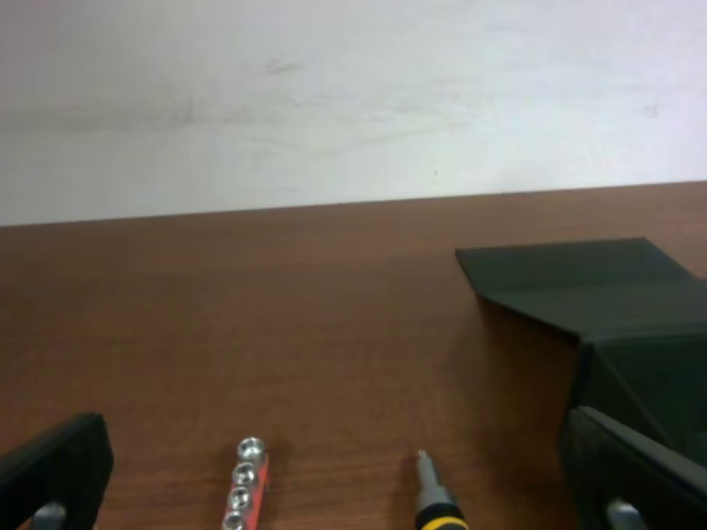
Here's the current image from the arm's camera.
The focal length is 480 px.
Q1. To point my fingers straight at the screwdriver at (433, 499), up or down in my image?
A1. Down

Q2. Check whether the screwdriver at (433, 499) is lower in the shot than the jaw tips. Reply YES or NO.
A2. YES

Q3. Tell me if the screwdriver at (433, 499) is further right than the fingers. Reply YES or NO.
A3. YES

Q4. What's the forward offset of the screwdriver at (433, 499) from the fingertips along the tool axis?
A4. 9.4 cm

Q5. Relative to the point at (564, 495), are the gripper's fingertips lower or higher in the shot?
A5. Higher

